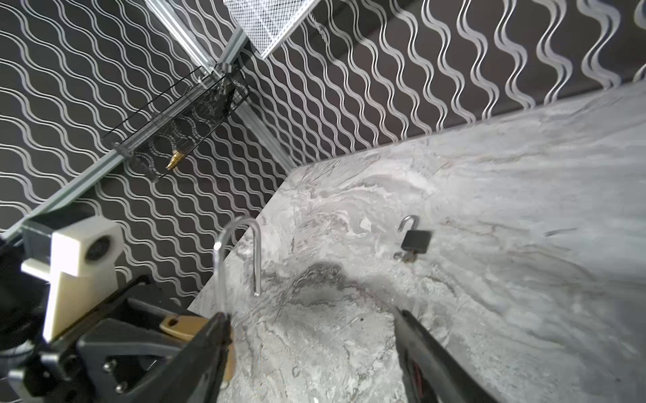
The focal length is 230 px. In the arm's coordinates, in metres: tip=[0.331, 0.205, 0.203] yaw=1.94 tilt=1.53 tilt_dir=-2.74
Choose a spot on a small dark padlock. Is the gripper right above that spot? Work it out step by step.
Small dark padlock: pixel (416, 242)
Spot straight below the gripper: below the picture
Gap right in the picture: about 0.052 m
Gap up in the picture: about 0.177 m
Picture right, in the arm's axes = (cos(yaw), sin(yaw)) = (cos(1.94), sin(1.94)) = (-0.361, 0.933)
Picture up, in the arm's axes = (-sin(yaw), cos(yaw)) = (-0.933, -0.361)
Move = gap right * picture right + gap up * picture up = 0.052 * (-0.361, 0.933) + 0.177 * (-0.933, -0.361) = (-0.184, -0.015) m
New position = tip + move = (0.331, 0.205) + (-0.184, -0.015) = (0.147, 0.190) m
Distance to move = sqrt((-0.184)^2 + (-0.015)^2) = 0.185 m
Lined up (within 0.02 m)? 0.185 >= 0.02, so no
